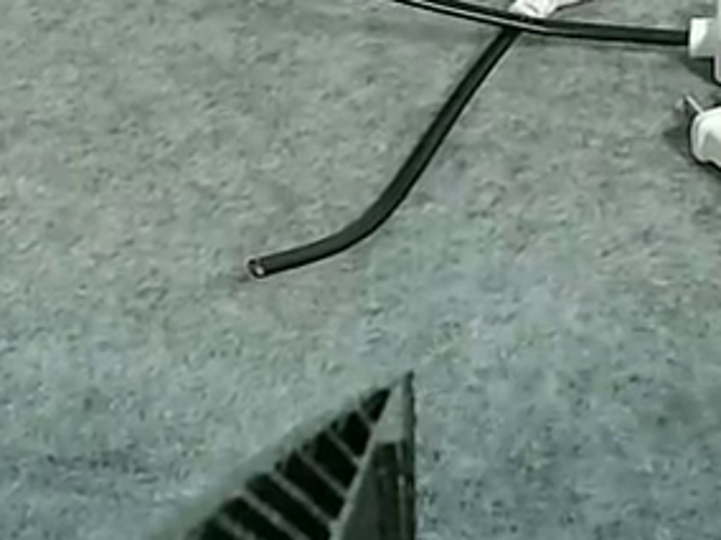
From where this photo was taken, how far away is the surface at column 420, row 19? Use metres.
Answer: 0.341 meters.
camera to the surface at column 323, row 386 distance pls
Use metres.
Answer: 0.261 meters.
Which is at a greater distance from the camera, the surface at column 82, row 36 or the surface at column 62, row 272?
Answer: The surface at column 82, row 36.
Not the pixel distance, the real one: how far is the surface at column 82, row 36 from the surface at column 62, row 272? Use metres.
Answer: 0.091 meters.
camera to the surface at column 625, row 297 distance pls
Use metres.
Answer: 0.271 meters.
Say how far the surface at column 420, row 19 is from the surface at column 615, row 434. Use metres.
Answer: 0.151 meters.
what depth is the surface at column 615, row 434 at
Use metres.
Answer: 0.247 meters.
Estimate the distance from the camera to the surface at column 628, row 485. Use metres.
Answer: 0.239 meters.
